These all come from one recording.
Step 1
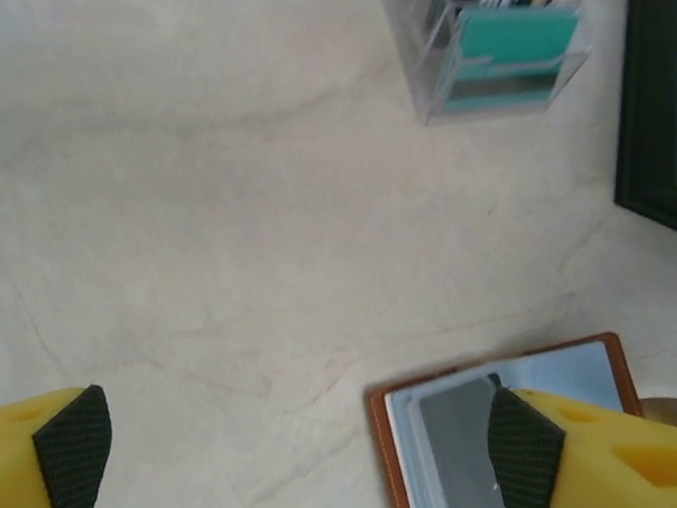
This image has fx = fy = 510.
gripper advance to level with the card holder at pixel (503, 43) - 24.9 cm
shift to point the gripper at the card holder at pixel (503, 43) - 12.4 cm to the right; 3.5 cm up
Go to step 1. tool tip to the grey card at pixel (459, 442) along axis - 11.9 cm
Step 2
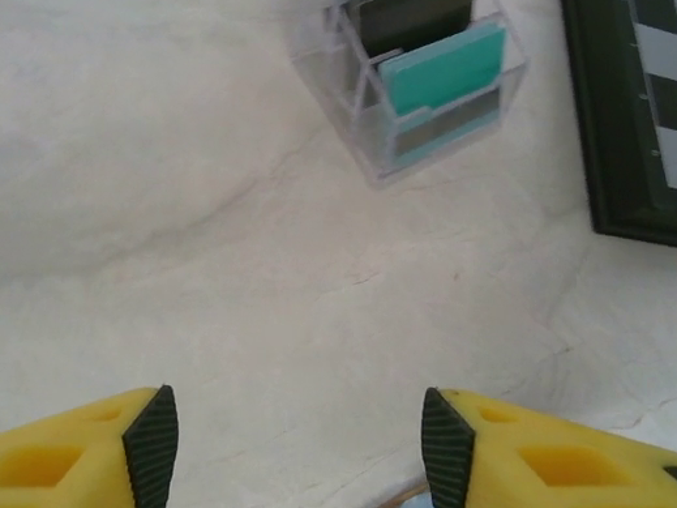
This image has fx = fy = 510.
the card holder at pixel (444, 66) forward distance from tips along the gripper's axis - 21.2 cm
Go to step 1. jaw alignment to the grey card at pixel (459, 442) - 8.5 cm to the right; 14.7 cm down
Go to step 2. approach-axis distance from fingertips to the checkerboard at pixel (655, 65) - 26.9 cm
